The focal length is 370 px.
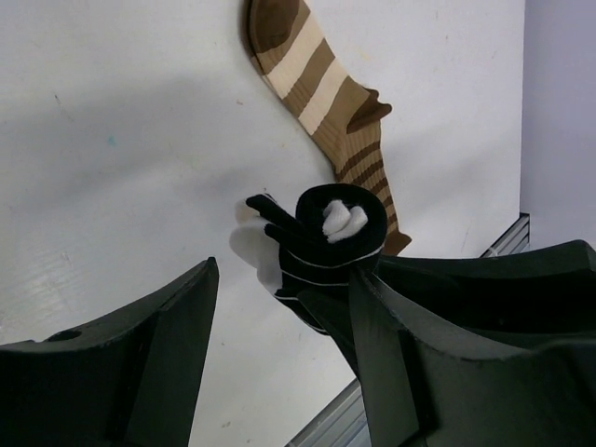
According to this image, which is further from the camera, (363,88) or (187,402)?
(363,88)

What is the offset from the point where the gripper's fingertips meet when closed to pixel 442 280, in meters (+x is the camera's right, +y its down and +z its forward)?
(0.075, 0.008, 0.023)

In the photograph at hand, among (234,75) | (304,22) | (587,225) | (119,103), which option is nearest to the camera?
(119,103)

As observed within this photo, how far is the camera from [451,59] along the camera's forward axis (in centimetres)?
48.8

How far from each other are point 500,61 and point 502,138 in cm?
12.9

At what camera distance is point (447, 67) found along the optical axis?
485mm

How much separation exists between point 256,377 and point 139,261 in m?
0.172

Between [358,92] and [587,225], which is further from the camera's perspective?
[587,225]

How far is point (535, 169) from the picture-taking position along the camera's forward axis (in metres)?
0.736

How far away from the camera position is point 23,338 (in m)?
0.225

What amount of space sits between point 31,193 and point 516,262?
26.6cm

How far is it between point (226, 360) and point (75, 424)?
28.5 centimetres

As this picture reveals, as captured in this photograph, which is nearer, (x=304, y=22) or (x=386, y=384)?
(x=386, y=384)

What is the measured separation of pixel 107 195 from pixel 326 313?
0.554ft

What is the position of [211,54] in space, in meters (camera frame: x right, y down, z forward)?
(-0.064, -0.128, 0.271)

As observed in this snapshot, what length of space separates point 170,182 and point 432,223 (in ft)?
1.284

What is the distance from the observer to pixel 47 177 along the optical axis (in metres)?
0.218

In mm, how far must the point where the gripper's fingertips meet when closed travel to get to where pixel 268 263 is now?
10

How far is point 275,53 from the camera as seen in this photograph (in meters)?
0.297

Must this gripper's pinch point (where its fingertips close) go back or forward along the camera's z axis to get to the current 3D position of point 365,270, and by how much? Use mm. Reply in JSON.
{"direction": "back", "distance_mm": 21}

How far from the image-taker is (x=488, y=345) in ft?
0.221

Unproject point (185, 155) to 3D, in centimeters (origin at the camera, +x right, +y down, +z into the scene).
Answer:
(-8.3, -5.3, 27.2)

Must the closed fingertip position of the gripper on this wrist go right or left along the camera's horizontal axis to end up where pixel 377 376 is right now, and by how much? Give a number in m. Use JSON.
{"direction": "right", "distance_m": 0.028}

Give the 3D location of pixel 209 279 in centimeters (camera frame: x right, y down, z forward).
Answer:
(-3.2, 2.0, 13.3)

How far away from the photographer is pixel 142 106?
247mm

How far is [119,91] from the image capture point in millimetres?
236

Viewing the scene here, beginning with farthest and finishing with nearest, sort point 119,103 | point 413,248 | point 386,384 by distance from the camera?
1. point 413,248
2. point 119,103
3. point 386,384
